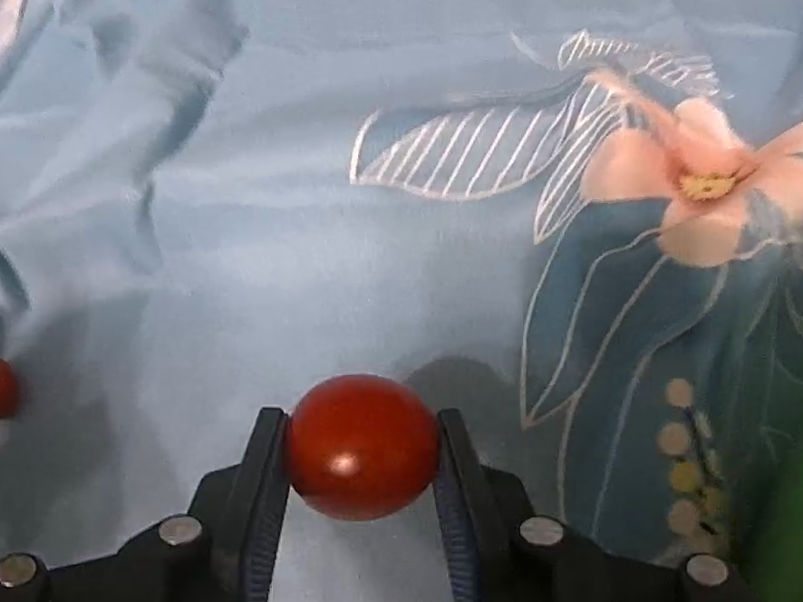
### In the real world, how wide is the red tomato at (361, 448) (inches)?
1.2 in

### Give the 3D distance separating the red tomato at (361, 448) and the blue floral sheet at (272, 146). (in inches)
5.1 in

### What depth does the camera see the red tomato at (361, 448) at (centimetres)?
10.2 cm

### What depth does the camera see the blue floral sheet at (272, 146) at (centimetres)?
19.8 cm

